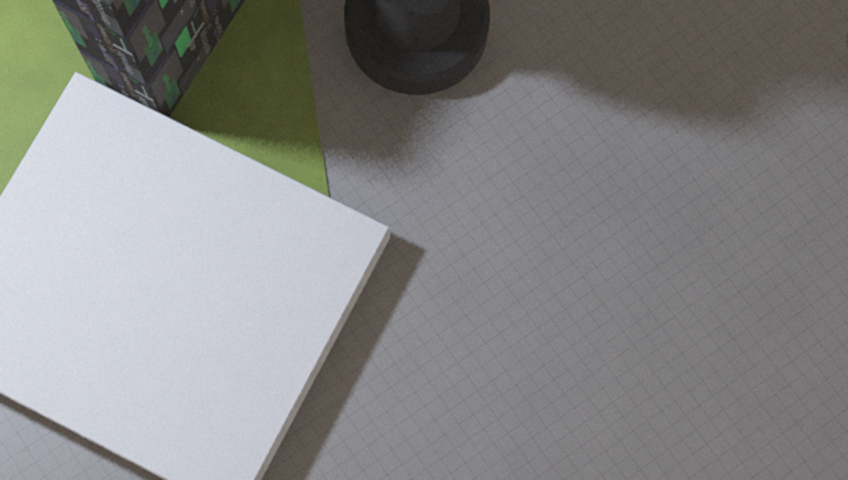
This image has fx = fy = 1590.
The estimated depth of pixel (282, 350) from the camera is 1.090 meters.
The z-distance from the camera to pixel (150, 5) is 1.011 meters.
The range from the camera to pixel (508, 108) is 1.171 meters.
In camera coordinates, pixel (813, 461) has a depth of 1.108 meters.
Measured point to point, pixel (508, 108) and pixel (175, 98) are 0.243 meters apart.
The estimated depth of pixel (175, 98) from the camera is 1.154 meters.
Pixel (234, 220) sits 1.113 meters from the camera.
